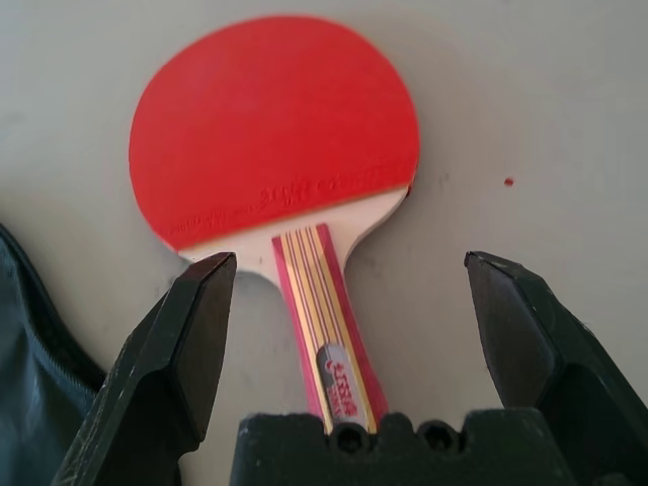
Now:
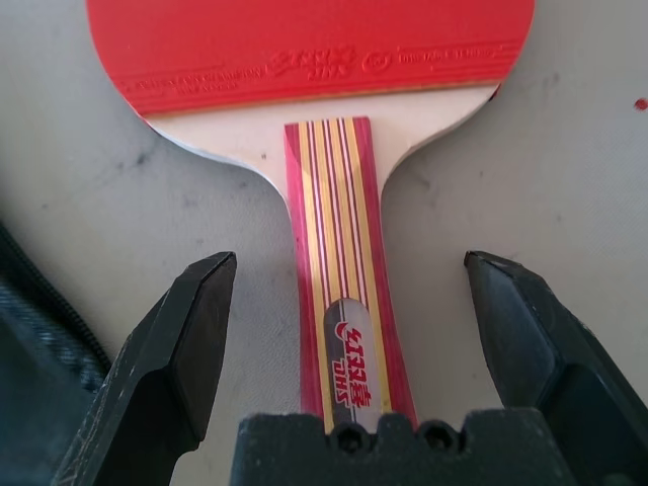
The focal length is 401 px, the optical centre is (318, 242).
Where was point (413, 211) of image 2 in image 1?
[367, 283]
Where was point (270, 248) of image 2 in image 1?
[270, 328]
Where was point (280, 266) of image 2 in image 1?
[279, 340]
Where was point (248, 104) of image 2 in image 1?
[241, 232]
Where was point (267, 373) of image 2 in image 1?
hidden
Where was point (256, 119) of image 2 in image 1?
[248, 240]
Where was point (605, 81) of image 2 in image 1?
[481, 173]
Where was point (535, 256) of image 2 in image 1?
[459, 299]
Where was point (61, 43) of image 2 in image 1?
[110, 213]
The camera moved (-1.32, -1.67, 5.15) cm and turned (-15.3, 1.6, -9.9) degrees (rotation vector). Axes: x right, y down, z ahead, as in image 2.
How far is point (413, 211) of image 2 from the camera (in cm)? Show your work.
Match in image 1: (367, 283)
Lens distortion: small
With the camera's turn undone = (367, 283) rotated by (15.3, -1.6, 9.9) degrees = (357, 183)
Parallax in x = 357 − 413 = -56 px
Pixels from centre = 357 − 318 = 39 px
Depth = (focal length × move right − pixels from centre × move ahead) ÷ parallax = (401 × (-1.32) − 39 × 5.15) ÷ (-56) = (-529.32 − 200.85) ÷ (-56) = -730.17 ÷ (-56) = 13.0 cm
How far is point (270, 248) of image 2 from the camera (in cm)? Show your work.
Match in image 1: (270, 328)
Lens distortion: small
With the camera's turn undone = (270, 328) rotated by (15.3, -1.6, 9.9) degrees = (255, 210)
Parallax in y = 210 − 248 = -38 px
Pixels from centre = 210 − 242 = -32 px
Depth = (focal length × move down − pixels from centre × move ahead) ÷ parallax = (401 × (-1.67) − (-32) × 5.15) ÷ (-38) = (-669.67 − (-164.8)) ÷ (-38) = -504.87 ÷ (-38) = 13.3 cm
